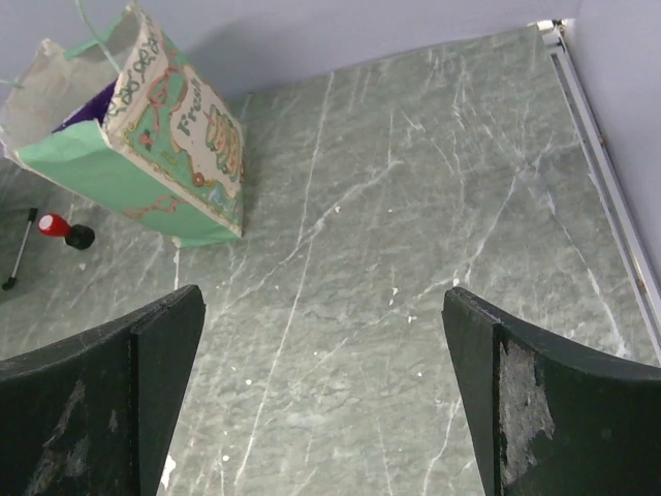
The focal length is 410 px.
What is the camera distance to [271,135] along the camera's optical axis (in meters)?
0.665

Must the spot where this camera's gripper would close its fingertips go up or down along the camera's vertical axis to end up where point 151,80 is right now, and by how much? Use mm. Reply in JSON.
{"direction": "up", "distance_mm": 191}

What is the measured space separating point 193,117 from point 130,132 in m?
0.088

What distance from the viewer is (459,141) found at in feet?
1.911

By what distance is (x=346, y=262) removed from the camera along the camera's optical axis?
0.560 metres

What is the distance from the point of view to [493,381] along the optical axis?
4.02 inches

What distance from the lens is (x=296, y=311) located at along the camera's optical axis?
1.812 feet

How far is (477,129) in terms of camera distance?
0.582 metres

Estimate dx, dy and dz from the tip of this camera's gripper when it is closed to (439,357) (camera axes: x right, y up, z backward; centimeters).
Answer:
(12.6, -11.9, -34.1)

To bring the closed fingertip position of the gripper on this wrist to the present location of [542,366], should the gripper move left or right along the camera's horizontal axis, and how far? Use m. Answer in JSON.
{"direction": "right", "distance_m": 0.043}

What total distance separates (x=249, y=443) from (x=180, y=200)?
317mm

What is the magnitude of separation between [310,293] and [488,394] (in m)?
0.459

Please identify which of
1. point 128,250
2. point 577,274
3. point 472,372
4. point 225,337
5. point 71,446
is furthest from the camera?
point 128,250

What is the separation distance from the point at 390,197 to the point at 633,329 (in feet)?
1.080

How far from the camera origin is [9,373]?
0.234ft

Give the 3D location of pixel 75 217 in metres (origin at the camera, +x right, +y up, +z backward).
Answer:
(-0.461, 0.048, -0.706)

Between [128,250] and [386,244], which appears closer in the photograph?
[386,244]

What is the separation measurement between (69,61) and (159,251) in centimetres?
28.2

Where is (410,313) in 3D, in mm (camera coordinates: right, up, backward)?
(92, -87, -516)

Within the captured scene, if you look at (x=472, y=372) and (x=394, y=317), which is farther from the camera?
(x=394, y=317)

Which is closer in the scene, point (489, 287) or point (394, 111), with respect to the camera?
point (489, 287)

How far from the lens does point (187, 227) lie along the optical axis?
566 mm

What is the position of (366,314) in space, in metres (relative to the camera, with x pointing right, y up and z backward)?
(0.036, -0.090, -0.529)

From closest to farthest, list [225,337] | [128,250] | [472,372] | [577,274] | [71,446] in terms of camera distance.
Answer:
[71,446], [472,372], [577,274], [225,337], [128,250]

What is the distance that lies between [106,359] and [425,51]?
0.682m

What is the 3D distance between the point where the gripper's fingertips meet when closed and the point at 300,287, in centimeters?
41.9

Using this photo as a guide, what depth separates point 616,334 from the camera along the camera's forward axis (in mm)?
456
